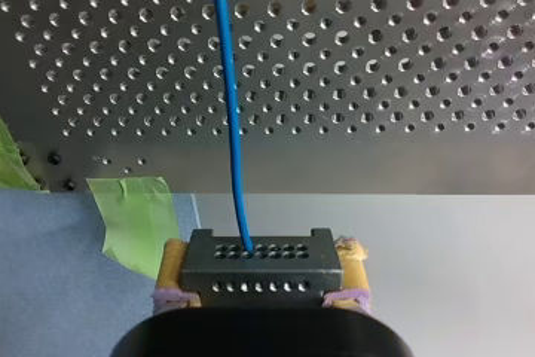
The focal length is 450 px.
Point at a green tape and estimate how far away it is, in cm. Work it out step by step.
Position in the image: (134, 200)
Opposite edges: (127, 179), (148, 275)
Span in the image = sqrt((148 - 127)^2 + (275 - 179)^2) = 98 px
Real span: about 9.0 cm
Distance = focal length * real span / span in the image = 450 * 9.0 / 98 = 41.3 cm
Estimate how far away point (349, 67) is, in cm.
28.9
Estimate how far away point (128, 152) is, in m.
0.360
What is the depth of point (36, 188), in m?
0.394
